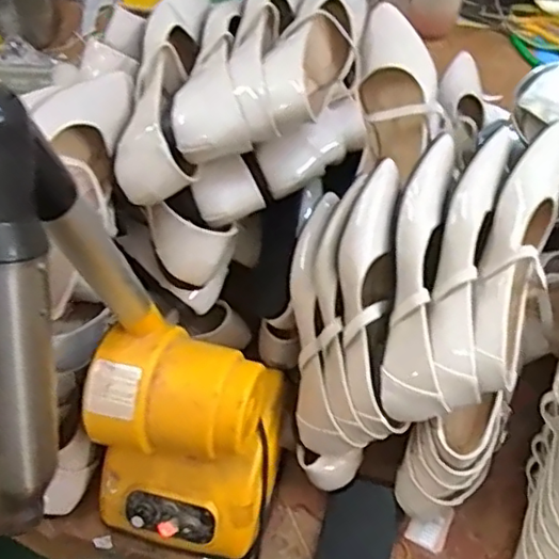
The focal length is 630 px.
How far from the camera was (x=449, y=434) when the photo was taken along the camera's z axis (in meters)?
0.626

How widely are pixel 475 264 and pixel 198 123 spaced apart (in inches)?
10.83

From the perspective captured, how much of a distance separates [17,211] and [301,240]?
0.342m

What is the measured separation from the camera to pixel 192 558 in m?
0.687

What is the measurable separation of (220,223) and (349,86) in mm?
203

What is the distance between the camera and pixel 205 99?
581 millimetres

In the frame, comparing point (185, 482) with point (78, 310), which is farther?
point (78, 310)

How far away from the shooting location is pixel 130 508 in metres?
0.664

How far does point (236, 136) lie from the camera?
0.571 metres

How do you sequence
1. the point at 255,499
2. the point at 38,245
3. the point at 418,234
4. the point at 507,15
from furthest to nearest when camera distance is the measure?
the point at 507,15, the point at 255,499, the point at 418,234, the point at 38,245

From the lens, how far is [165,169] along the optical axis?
0.574 meters

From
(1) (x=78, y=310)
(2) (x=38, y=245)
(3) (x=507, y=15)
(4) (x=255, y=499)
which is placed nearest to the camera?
(2) (x=38, y=245)

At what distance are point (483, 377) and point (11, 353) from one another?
38.0 cm

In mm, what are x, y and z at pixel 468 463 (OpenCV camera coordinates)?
(180, 175, 586)

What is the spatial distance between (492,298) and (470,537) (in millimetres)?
296

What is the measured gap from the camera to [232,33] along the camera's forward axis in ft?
2.038

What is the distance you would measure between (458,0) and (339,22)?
0.355 metres

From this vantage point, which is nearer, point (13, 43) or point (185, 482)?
point (185, 482)

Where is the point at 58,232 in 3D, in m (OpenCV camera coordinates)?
(-0.157, -0.033, 0.461)

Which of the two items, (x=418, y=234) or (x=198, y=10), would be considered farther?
(x=198, y=10)

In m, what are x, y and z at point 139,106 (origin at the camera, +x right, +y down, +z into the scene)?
(-0.132, -0.163, 0.613)

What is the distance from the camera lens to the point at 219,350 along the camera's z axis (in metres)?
0.605

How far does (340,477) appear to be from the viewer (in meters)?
0.673
